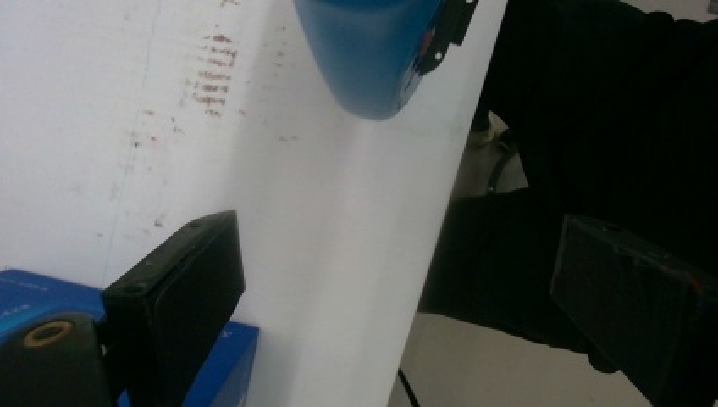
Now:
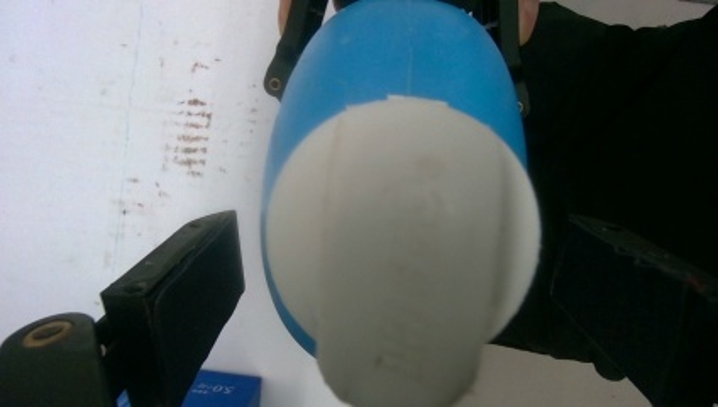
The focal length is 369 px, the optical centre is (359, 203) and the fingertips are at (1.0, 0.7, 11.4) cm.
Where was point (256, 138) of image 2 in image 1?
[280, 82]
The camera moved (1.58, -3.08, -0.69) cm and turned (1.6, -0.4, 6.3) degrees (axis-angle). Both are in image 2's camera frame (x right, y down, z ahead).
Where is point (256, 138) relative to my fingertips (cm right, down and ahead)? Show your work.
In image 1: (280, 82)
Lens distortion: small
Corrected for the turn = (280, 82) rotated by (-1.6, 0.4, -6.3) degrees = (271, 103)
Parallax in y = 103 - 138 = -35 px
Pixels from centre = 103 - 203 = -100 px
Depth = (focal length * move down - pixels from centre * move ahead) / parallax = (369 * (-3.08) - (-100) * (-0.69)) / (-35) = (-1136.52 - 69) / (-35) = -1205.52 / (-35) = 34.4 cm
Right of the camera = (x - centre x) * depth / focal length = (256 - 359) * 34.4 / 369 = -9.6 cm
Down from the camera = (y - centre y) * depth / focal length = (138 - 203) * 34.4 / 369 = -6.1 cm
Offset = (right, down, depth) - fingertips = (-9.6, -6.1, 34.4) - (1.0, 0.7, 11.4) = (-10.6, -6.8, 23.0) cm
Between the fingers? no
